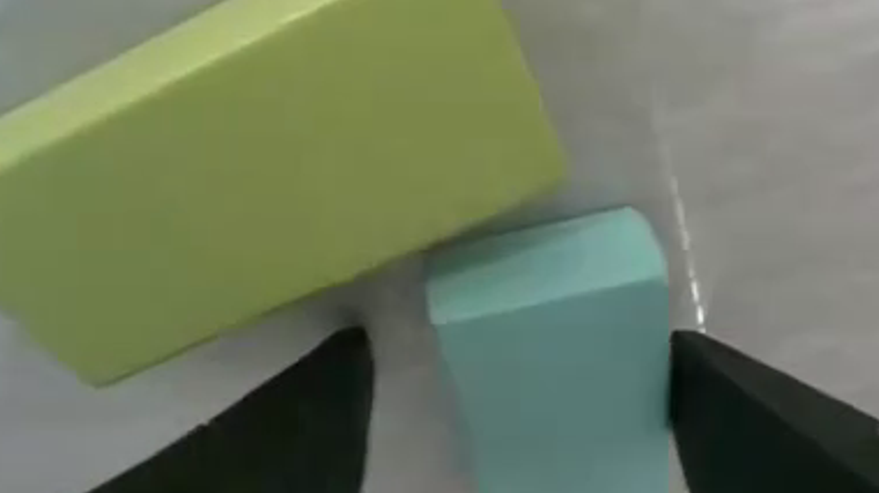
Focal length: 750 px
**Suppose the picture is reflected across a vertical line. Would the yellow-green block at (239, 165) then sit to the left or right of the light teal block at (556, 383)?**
Right

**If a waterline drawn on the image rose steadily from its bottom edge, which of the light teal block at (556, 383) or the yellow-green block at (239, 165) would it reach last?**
The yellow-green block

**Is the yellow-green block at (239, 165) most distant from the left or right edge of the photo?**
Right

